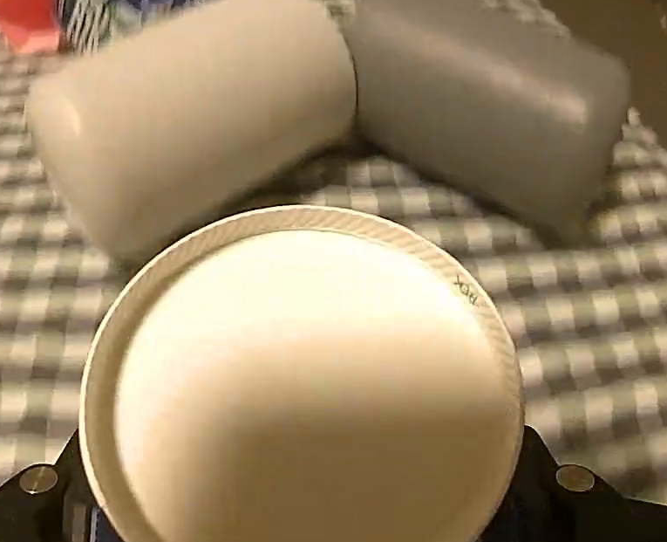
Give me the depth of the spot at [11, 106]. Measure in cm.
I'd estimate 23.7 centimeters.
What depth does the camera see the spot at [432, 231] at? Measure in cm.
About 19.5 centimeters.
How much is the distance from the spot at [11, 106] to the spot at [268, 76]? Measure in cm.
16.9 centimeters
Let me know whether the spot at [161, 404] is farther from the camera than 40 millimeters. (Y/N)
Y
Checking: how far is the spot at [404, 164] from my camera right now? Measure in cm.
Its depth is about 21.6 centimeters.
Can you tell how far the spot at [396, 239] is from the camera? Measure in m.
0.083 meters from the camera.
